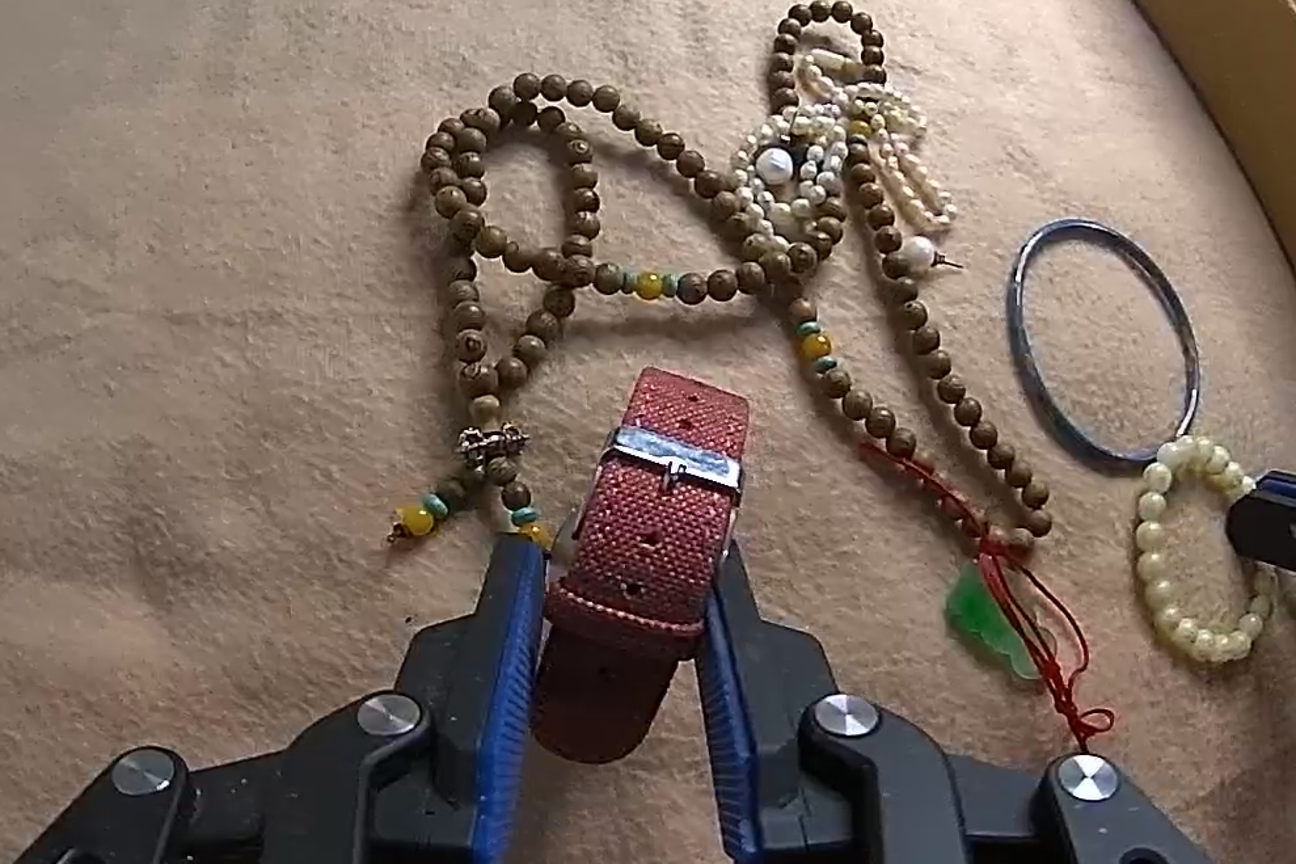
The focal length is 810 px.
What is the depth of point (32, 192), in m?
0.17
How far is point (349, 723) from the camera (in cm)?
7.4
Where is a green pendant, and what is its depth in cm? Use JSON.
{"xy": [974, 615], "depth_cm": 15.4}
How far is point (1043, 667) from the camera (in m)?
0.15
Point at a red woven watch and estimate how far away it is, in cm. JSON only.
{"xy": [654, 526], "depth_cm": 10.3}
